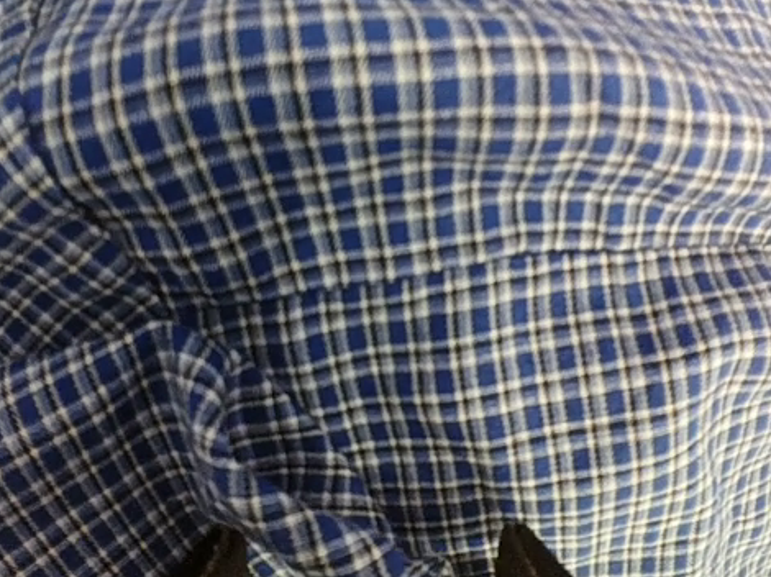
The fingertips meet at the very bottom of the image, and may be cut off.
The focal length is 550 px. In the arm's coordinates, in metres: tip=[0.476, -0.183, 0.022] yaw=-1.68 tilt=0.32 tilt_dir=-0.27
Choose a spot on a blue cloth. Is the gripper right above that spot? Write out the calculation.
Blue cloth: at (363, 212)
Going straight down, the gripper lands at: (370, 547)
Error right in the picture ≈ -0.002 m
Error up in the picture ≈ 0.062 m
Picture right, in the arm's axes = (cos(yaw), sin(yaw)) = (cos(-1.68), sin(-1.68)) = (-0.109, -0.994)
Picture up, in the arm's axes = (-sin(yaw), cos(yaw)) = (0.994, -0.109)
Move = error right × picture right + error up × picture up = -0.002 × (-0.109, -0.994) + 0.062 × (0.994, -0.109) = (0.062, -0.005) m
Target = tip + move = (0.476, -0.183) + (0.062, -0.005) = (0.538, -0.188) m
Distance to move = √(0.062² + (-0.005)²) = 0.062 m
Lined up (within 0.02 m)? 0.062 ≥ 0.02, so no
